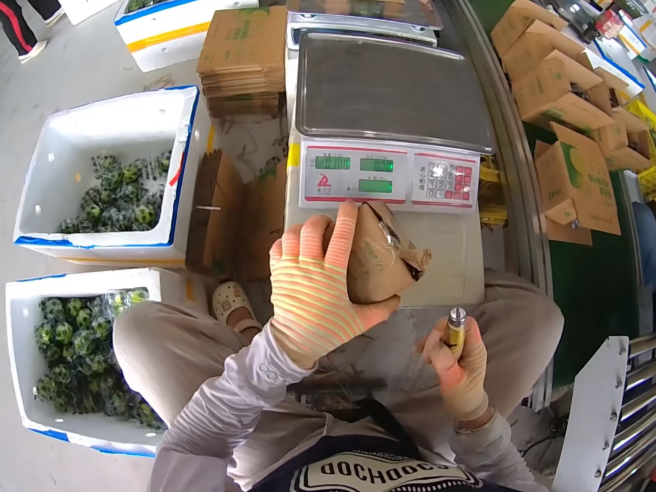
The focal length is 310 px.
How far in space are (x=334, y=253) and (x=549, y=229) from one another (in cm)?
49.2

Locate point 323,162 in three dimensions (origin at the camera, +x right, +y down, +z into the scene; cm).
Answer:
(-0.7, -13.2, 48.4)

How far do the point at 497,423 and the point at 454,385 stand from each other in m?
0.107

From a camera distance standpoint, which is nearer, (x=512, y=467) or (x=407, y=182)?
(x=512, y=467)

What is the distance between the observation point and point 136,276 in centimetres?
49.5

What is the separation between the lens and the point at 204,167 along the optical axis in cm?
65.3

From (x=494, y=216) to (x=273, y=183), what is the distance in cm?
70.2

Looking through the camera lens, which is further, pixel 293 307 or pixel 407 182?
pixel 407 182

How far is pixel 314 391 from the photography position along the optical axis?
763 mm

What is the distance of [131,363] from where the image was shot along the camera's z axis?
1.020ft

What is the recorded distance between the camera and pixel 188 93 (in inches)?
23.14

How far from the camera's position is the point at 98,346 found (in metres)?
0.583

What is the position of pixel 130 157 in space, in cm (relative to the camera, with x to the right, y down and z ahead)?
(-61.5, -27.8, 81.2)

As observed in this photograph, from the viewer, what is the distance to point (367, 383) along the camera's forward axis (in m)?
0.775

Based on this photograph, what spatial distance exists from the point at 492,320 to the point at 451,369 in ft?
0.765

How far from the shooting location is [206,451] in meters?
0.279

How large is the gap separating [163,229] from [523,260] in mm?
695

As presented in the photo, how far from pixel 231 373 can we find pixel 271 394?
4.5 cm

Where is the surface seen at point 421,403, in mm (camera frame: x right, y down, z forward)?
(173, 289, 506)

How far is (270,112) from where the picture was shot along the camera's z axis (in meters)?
0.929
